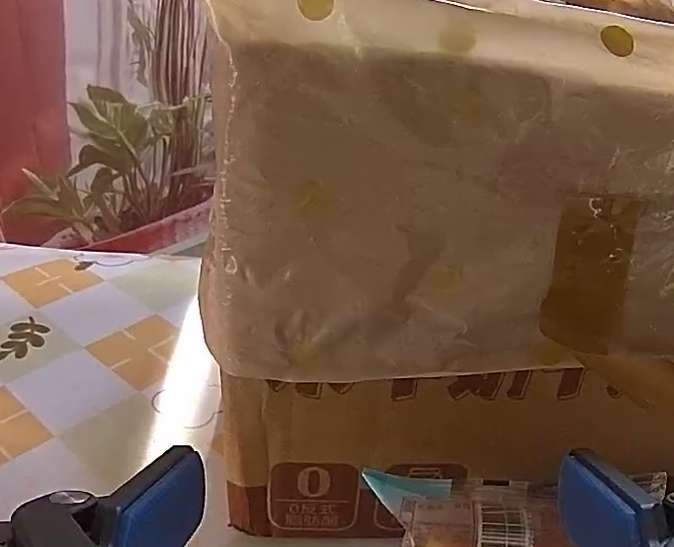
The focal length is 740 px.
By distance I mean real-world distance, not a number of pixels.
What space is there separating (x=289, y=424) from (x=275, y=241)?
7.7cm

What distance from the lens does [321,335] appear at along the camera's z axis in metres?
0.247

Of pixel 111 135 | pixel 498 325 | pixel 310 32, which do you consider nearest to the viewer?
pixel 310 32

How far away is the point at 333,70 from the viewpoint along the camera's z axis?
7.93 inches

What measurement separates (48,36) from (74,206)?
23.4 cm

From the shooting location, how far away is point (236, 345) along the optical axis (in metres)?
0.250

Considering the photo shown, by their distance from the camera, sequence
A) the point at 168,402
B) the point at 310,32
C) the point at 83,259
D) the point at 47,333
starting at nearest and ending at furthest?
the point at 310,32 → the point at 168,402 → the point at 47,333 → the point at 83,259

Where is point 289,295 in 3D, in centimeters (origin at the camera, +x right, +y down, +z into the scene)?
(-1.6, 0.7, 23.9)

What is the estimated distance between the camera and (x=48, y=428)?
35.7 cm

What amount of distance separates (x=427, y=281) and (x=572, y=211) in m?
0.052

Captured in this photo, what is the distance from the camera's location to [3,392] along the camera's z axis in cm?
37.5

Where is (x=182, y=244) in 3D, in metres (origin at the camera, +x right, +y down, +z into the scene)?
(-0.236, -0.045, 1.111)

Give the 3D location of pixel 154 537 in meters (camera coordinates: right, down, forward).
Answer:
(-0.029, 0.042, 0.109)

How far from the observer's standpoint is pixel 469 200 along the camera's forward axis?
0.733ft

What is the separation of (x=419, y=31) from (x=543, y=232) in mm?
76

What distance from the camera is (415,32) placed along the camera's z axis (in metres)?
0.197

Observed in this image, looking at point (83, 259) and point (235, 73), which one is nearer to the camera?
point (235, 73)

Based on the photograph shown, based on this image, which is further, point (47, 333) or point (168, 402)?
point (47, 333)

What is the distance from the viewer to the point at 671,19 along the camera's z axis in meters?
0.382

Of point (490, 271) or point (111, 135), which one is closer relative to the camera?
point (490, 271)

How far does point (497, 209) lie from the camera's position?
0.225 meters

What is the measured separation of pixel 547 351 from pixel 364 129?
104mm

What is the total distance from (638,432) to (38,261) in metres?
0.405
